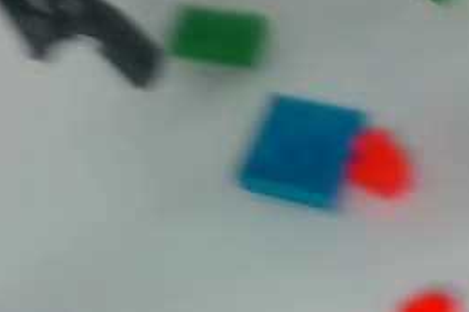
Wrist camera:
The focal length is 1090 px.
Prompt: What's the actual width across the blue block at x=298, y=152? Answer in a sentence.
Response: To fit around the blue block at x=298, y=152, the fingers should spread 2.9cm.

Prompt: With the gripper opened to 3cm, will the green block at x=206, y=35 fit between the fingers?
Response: yes

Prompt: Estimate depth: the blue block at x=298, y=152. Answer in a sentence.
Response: The z-distance from the camera to the blue block at x=298, y=152 is 33.3cm.

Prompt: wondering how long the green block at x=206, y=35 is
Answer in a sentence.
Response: The maximum extent of the green block at x=206, y=35 is roughly 3.2cm.

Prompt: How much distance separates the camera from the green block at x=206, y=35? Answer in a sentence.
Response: In camera coordinates, the green block at x=206, y=35 has a depth of 36.8cm.

